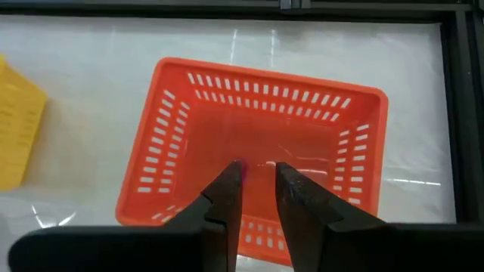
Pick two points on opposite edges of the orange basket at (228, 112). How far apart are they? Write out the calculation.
True size: about 15.2 cm
Opposite edges: (134, 143), (379, 184)
Apparent size = sqrt((379 - 134)^2 + (184 - 143)^2) = 248 px
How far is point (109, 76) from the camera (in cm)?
23.5
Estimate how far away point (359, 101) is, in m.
0.162
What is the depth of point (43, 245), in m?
0.033
